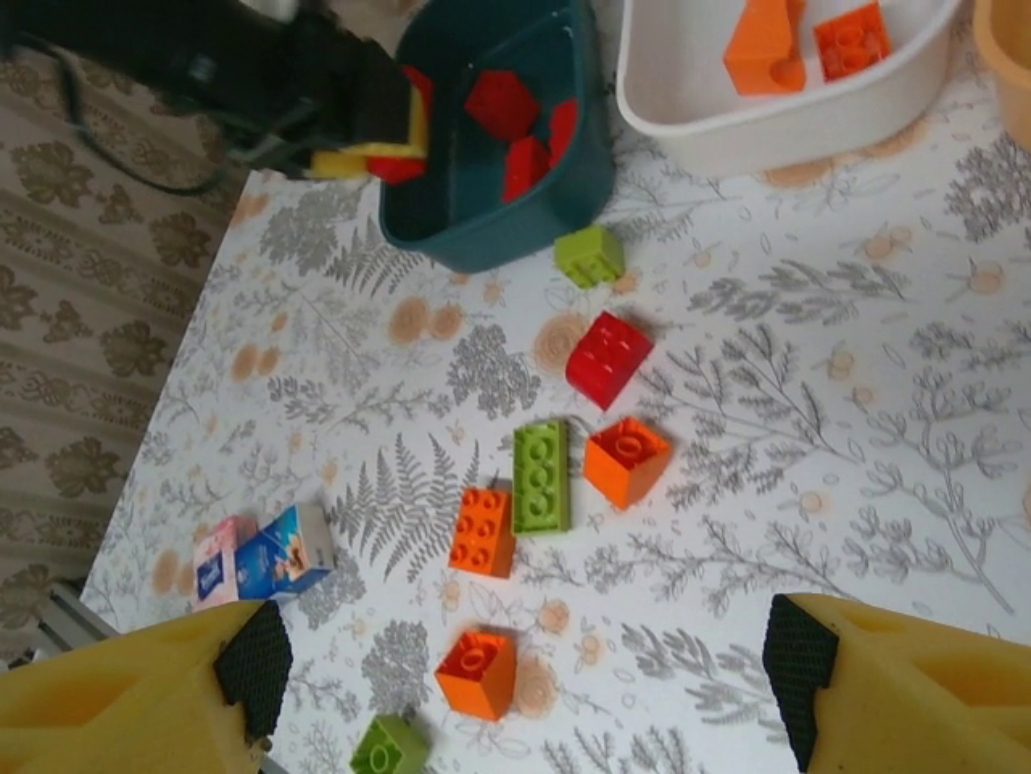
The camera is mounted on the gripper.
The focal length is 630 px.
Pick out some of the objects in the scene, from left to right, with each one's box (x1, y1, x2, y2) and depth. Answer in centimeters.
pink box: [192, 516, 258, 610]; 48.2 cm
blue and white box: [235, 505, 335, 601]; 43.3 cm
dark teal plastic bin: [380, 0, 615, 273]; 49.3 cm
orange toy brick: [437, 630, 516, 721]; 32.3 cm
orange toy brick: [449, 489, 516, 577]; 35.7 cm
green toy brick: [511, 421, 570, 537]; 35.6 cm
green toy brick: [554, 224, 625, 289]; 36.7 cm
orange toy brick: [583, 418, 672, 510]; 32.4 cm
white plastic bin: [617, 0, 962, 177]; 39.8 cm
orange toy brick: [723, 0, 805, 95]; 34.4 cm
orange toy brick: [814, 2, 891, 82]; 33.0 cm

